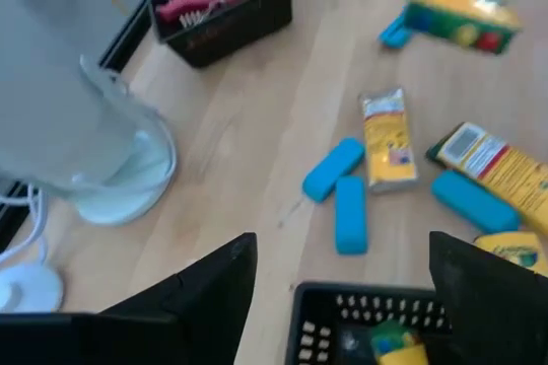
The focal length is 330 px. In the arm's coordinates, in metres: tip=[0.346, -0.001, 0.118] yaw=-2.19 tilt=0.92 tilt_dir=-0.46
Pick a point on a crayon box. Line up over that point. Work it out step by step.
Crayon box: pixel (393, 343)
Spot straight below the gripper: (359, 299)
Gap right in the picture ≈ 0.015 m
Gap up in the picture ≈ -0.020 m
Picture right, in the arm's axes = (cos(yaw), sin(yaw)) = (cos(-2.19), sin(-2.19)) = (-0.580, -0.814)
Picture up, in the arm's axes = (-sin(yaw), cos(yaw)) = (0.814, -0.580)
Move = gap right × picture right + gap up × picture up = 0.015 × (-0.580, -0.814) + (-0.020) × (0.814, -0.580) = (-0.025, -0.001) m
New position = tip + move = (0.346, -0.001) + (-0.025, -0.001) = (0.321, -0.002) m
Length of the move = √((-0.025)² + (-0.001)²) = 0.025 m
Lined up before the move (within 0.02 m)? 0.025 ≥ 0.02, so no
